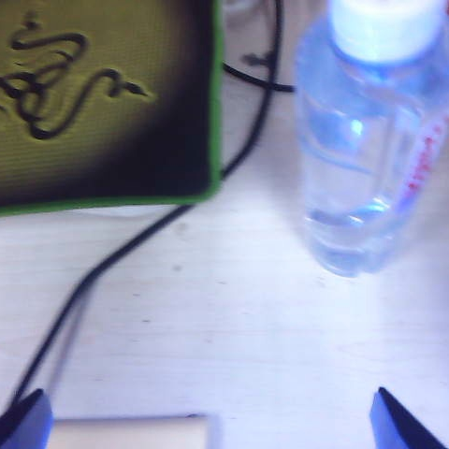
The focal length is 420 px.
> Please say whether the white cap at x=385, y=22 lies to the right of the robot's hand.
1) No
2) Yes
2
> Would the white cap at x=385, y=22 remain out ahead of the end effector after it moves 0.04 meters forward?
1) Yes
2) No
1
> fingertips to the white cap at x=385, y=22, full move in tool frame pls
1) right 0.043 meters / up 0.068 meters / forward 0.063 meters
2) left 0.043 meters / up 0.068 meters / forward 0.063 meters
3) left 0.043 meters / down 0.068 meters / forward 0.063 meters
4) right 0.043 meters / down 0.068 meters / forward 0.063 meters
1
